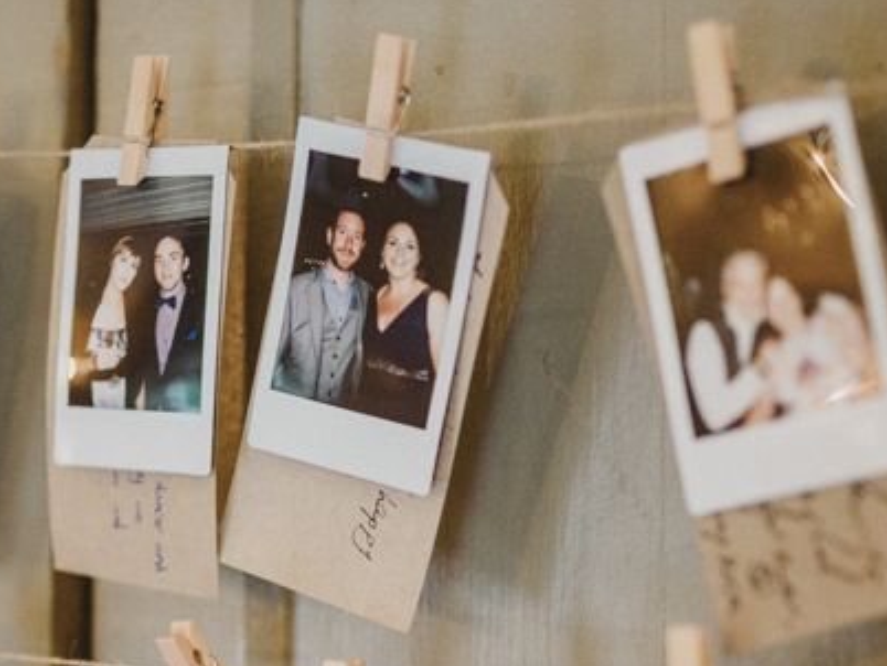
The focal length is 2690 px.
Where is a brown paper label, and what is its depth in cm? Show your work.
Location: (347, 510)
Endpoints: (294, 589), (506, 201)
Size in the image = √((506 - 294)² + (589 - 201)²) = 442 px
Real size ≈ 11.1 cm
Distance = focal length × real size / size in the image = 2690 × 11.1 / 442 = 67.6 cm
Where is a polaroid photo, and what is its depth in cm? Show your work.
Location: (771, 307)
Endpoints: (740, 113), (797, 492)
Size in the image = √((797 - 740)² + (492 - 113)²) = 383 px
Real size ≈ 8.6 cm
Distance = focal length × real size / size in the image = 2690 × 8.6 / 383 = 60.4 cm
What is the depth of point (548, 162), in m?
0.672
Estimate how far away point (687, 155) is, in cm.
61.2
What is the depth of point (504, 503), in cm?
68.3
